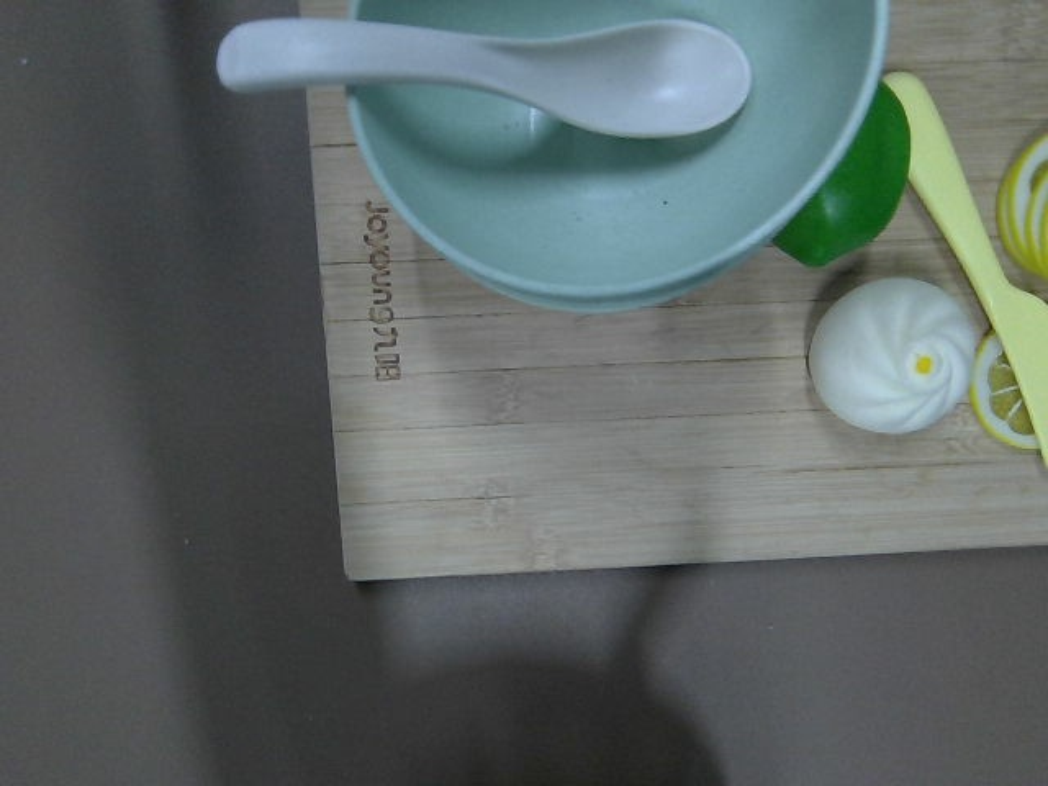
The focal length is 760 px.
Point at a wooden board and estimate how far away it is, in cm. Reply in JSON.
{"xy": [541, 441], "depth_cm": 30.9}
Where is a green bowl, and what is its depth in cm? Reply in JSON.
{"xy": [562, 216], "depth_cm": 23.9}
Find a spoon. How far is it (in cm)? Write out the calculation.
Location: (672, 77)
Edge pixels: (220, 76), (750, 79)
Span in the image = sqrt((750 - 220)^2 + (79 - 76)^2) = 530 px
Real span: about 15.0 cm
Depth = focal length * real span / span in the image = 760 * 15.0 / 530 = 21.5 cm
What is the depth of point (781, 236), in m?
0.272
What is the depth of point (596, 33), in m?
0.223
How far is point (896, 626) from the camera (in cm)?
33.1
